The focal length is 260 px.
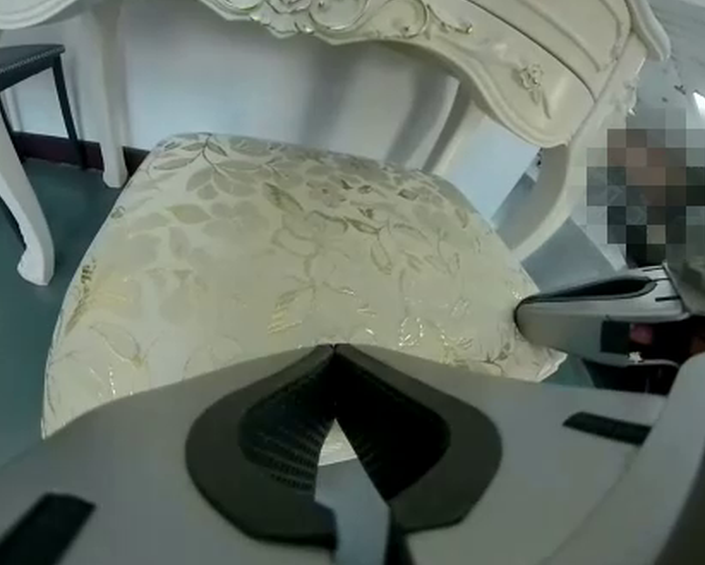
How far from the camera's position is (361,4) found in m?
0.14

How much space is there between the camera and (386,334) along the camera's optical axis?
0.455 feet

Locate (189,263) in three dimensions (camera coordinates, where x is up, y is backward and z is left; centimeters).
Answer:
(0.7, -11.5, 8.0)

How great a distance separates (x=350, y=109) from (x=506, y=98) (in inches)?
19.29

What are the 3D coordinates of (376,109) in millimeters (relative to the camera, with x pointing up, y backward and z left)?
(458, -593, -74)

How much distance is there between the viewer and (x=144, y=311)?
103 mm

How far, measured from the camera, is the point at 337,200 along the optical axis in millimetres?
158

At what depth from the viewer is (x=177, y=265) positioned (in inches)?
4.42

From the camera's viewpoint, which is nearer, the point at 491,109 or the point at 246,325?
the point at 246,325

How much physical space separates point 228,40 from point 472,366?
718 mm

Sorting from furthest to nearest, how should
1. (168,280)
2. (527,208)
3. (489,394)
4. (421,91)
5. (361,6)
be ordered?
1. (421,91)
2. (527,208)
3. (361,6)
4. (168,280)
5. (489,394)

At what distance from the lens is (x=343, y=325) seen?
133mm

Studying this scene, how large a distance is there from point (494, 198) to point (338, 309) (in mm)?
1033

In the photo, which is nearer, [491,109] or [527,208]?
[491,109]

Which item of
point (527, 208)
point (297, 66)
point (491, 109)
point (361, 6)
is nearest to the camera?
point (361, 6)

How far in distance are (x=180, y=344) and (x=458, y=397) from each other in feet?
0.37

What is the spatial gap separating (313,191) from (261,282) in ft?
0.22

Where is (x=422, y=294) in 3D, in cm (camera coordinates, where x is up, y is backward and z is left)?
(-0.8, -15.3, -4.1)

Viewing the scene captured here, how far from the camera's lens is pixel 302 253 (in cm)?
13.7

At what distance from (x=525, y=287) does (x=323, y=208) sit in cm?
16.7

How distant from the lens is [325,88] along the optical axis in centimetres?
52.5

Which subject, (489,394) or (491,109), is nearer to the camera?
(489,394)

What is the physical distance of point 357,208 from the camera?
0.529 feet
